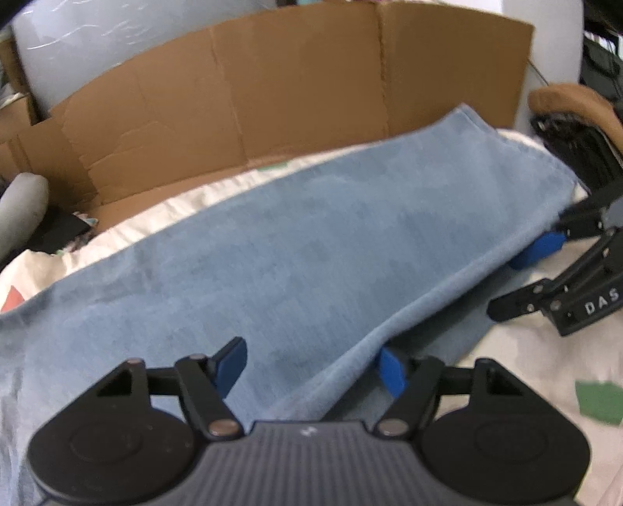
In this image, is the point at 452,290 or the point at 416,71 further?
the point at 416,71

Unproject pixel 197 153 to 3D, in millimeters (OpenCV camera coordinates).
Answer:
(-179, -167, 396)

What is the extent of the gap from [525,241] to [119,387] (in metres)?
0.27

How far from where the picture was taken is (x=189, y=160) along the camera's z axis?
40.3 centimetres

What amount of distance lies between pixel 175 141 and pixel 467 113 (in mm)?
437

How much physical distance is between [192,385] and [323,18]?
0.35m

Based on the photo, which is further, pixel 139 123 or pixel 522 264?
pixel 139 123

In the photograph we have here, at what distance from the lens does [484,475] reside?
0.117ft

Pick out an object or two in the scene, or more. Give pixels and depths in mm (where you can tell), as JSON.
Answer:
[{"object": "brown cardboard wall", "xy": [272, 97], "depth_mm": 324}, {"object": "cream patterned sheet", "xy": [545, 369], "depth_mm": 156}, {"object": "brown padded armrest", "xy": [572, 101]}]

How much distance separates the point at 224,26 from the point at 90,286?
345mm

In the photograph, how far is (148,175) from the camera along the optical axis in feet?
1.34

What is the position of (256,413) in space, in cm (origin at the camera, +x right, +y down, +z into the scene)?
(-3.6, 9.4, 16.0)

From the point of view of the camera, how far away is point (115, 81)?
288mm

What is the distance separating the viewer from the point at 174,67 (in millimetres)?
287

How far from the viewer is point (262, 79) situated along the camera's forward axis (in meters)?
0.30

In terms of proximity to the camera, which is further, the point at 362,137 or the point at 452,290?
the point at 362,137

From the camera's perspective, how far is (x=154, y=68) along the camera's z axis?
0.28m

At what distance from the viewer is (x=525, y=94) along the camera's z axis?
0.973 ft
